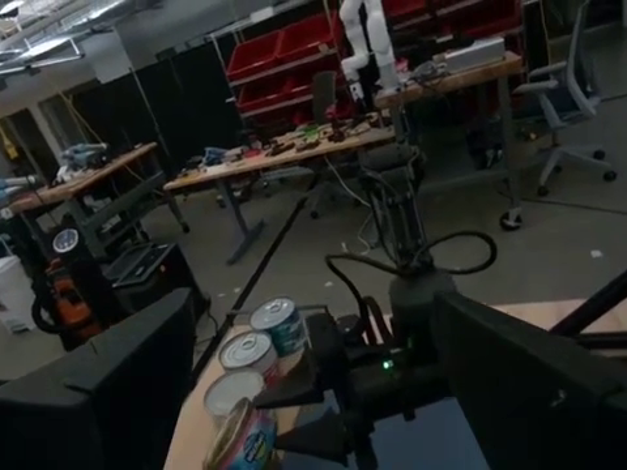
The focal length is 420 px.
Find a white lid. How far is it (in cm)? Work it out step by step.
Position in the image: (241, 384)
Edges: (206, 407), (259, 373)
Apparent size = √((259 - 206)² + (407 - 373)²) = 63 px
True size ≈ 8.2 cm
Distance = focal length · true size / apparent size = 420 · 8.2 / 63 = 54.7 cm
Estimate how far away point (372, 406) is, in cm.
39.9
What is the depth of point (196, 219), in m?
4.746
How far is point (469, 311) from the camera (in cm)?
9.1
